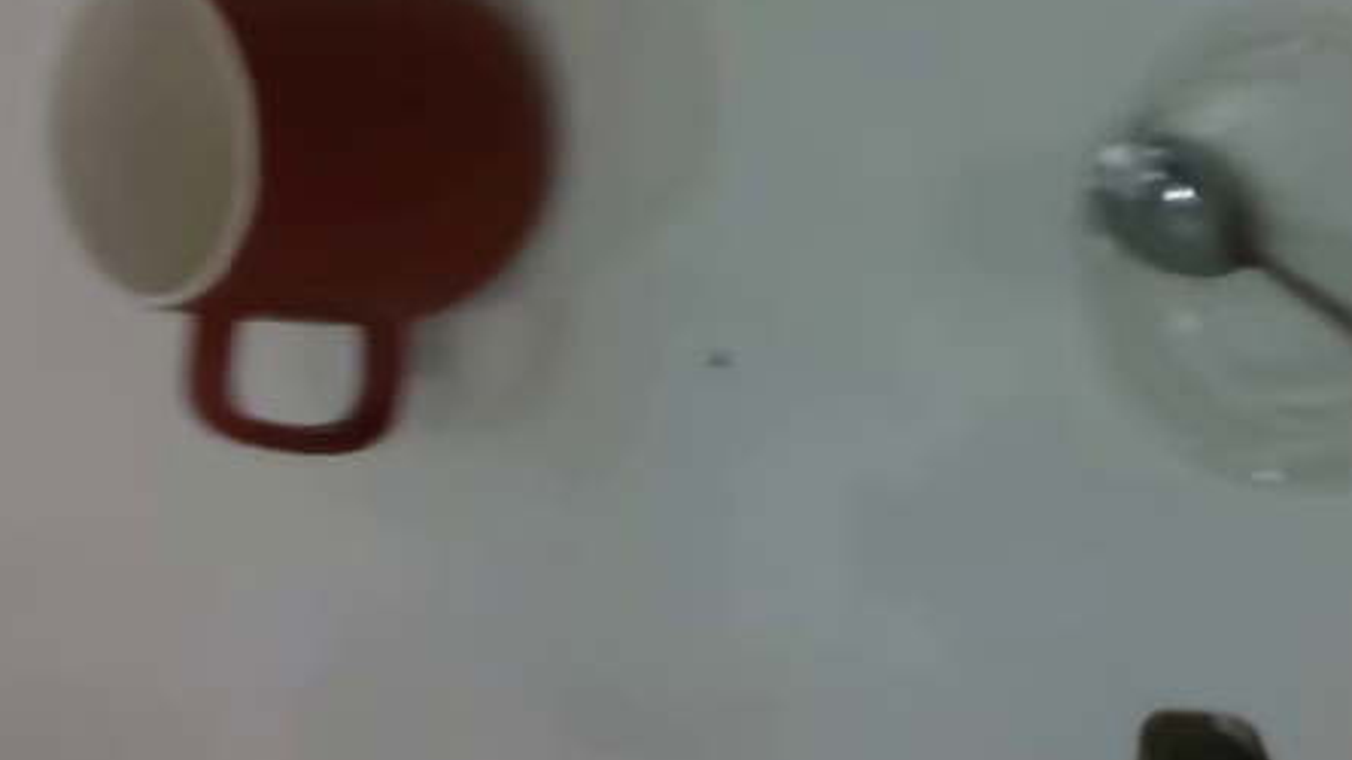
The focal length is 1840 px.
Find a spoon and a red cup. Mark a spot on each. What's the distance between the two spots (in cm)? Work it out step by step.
Spoon: at (1171, 202), depth ≈ 36.6 cm
Red cup: at (299, 138), depth ≈ 40.1 cm
Difference across the image ≈ 18.4 cm
Depth difference = 40.1 - 36.6 = 3.5 cm
Straight-line distance = √(difference across the image² + depth difference²) = √(18.4² + 3.5²) = 18.7 cm
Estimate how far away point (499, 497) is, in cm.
49.2
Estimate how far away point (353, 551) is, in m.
0.528
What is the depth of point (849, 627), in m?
0.429
